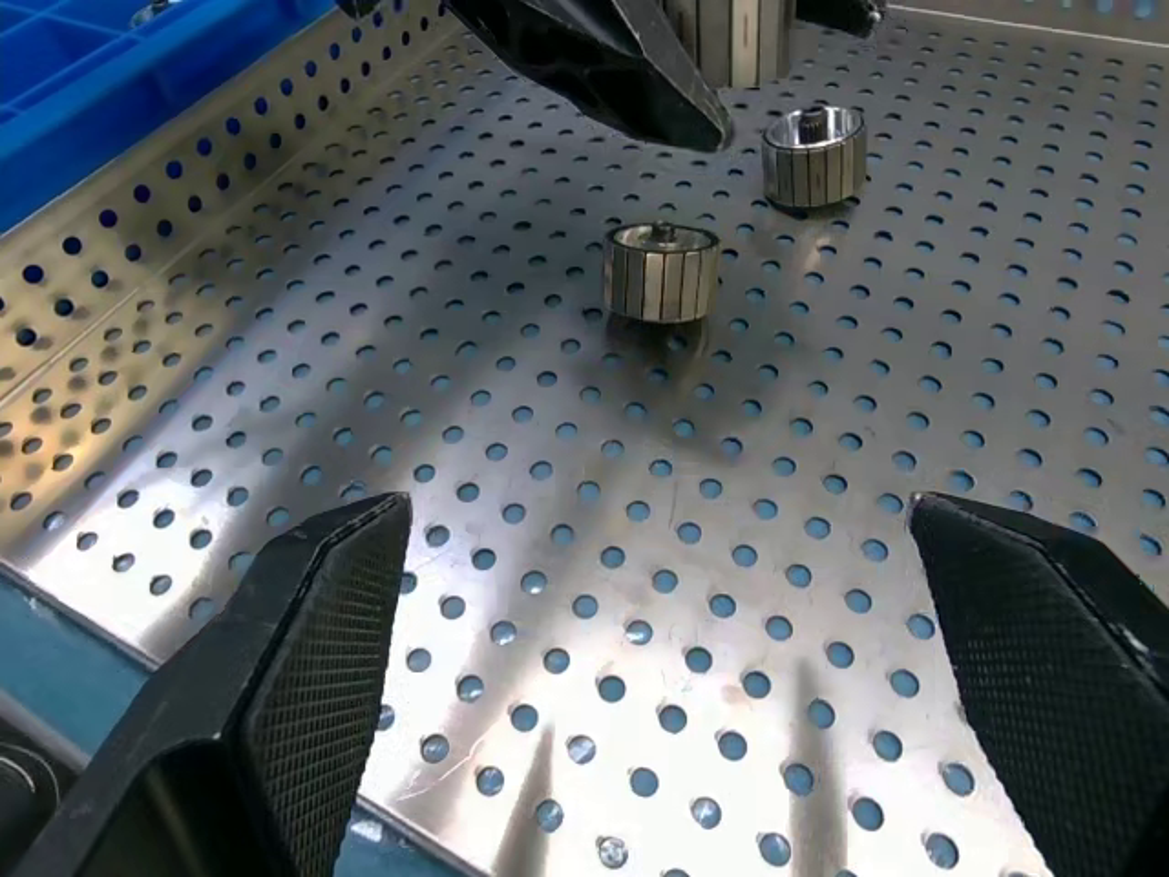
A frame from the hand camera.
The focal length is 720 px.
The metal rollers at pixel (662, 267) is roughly 35 millimetres across.
